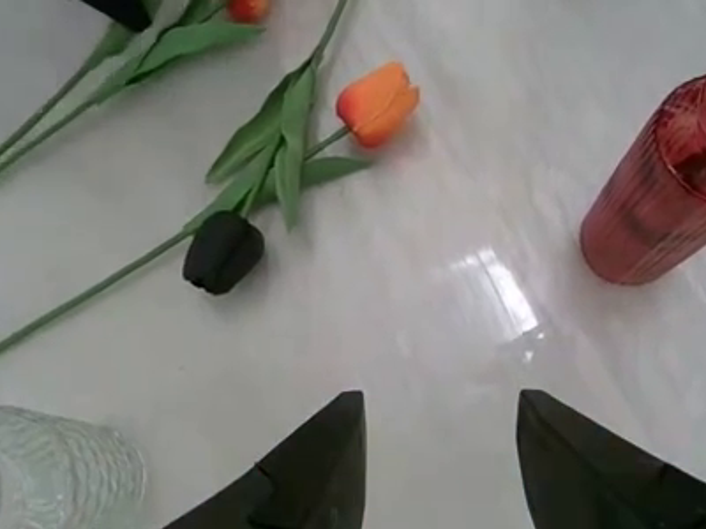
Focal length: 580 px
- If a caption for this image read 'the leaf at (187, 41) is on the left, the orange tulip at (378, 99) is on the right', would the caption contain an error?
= no
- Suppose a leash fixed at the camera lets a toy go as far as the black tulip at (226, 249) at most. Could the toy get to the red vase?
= yes
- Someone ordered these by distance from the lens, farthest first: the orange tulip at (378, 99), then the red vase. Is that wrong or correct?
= correct
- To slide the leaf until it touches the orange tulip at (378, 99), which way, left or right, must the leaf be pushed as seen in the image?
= right
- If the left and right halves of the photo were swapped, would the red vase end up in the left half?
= yes
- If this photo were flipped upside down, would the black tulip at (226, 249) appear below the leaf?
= no
